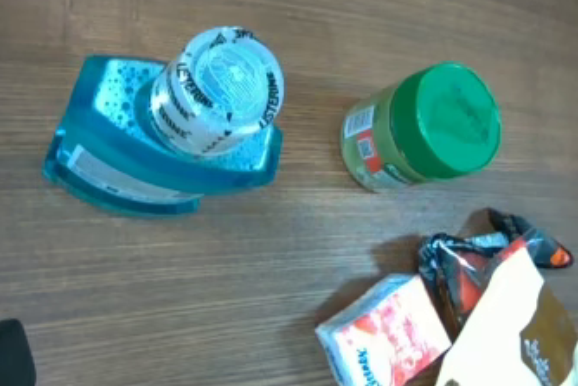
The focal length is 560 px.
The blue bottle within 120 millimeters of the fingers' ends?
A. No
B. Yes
B.
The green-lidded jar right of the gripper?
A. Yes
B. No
A.
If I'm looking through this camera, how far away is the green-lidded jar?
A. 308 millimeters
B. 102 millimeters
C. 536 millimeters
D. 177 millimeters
A.
